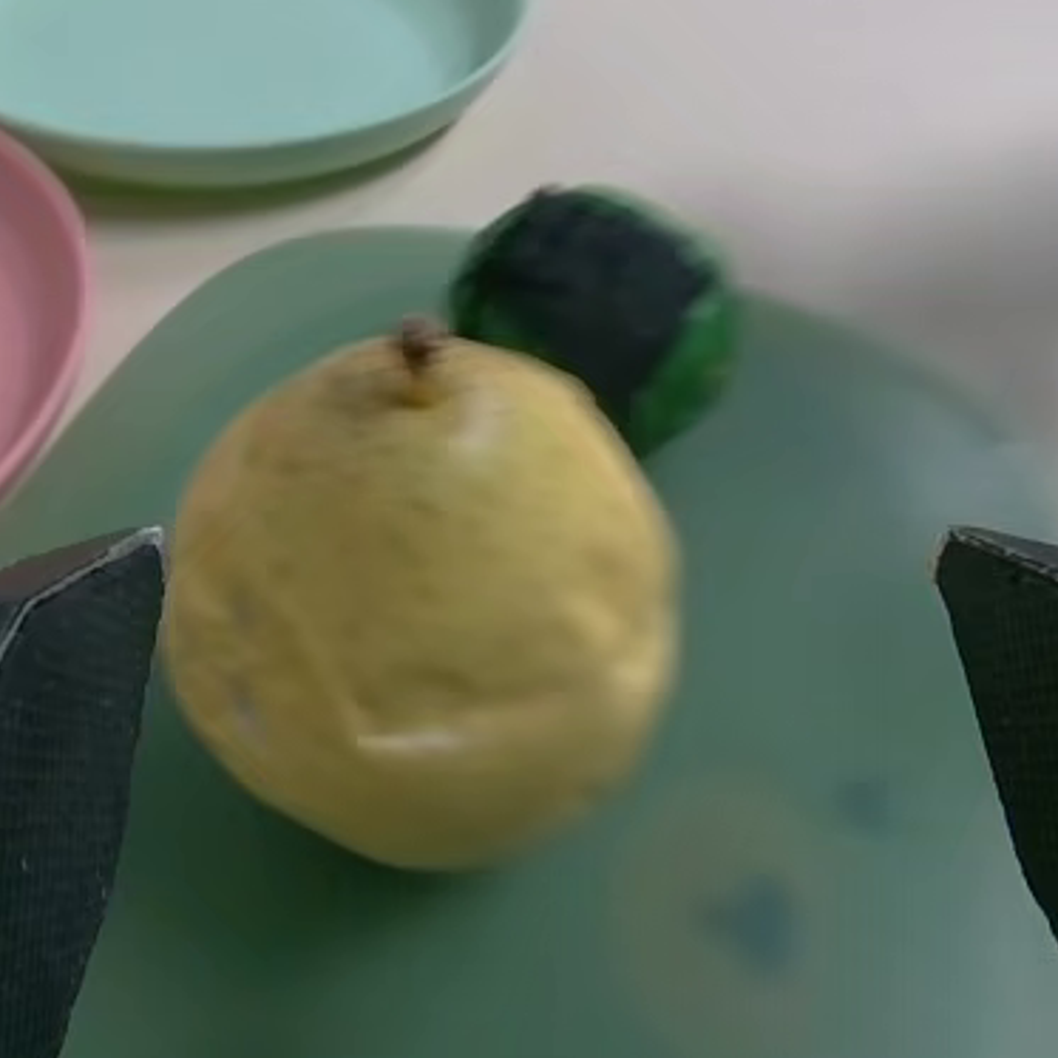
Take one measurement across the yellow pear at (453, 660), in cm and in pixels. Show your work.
Real span ≈ 6.3 cm
Edges: (287, 383), (552, 826)
Span in pixels = sqrt((552 - 287)^2 + (826 - 383)^2) = 516 px
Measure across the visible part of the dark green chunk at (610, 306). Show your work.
Real span ≈ 5.2 cm
Edges: (491, 226), (722, 381)
Span in pixels = sqrt((722 - 491)^2 + (381 - 226)^2) = 278 px
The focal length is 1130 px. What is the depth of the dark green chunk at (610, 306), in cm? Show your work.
Distance = focal length * real span / span in pixels = 1130 * 5.2 / 278 = 21.1 cm
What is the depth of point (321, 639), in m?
0.12
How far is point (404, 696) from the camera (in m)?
0.12
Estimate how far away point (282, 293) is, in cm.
26.9
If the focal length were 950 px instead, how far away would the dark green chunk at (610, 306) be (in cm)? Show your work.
Distance = focal length * real span / span in pixels = 950 * 5.2 / 278 = 17.8 cm
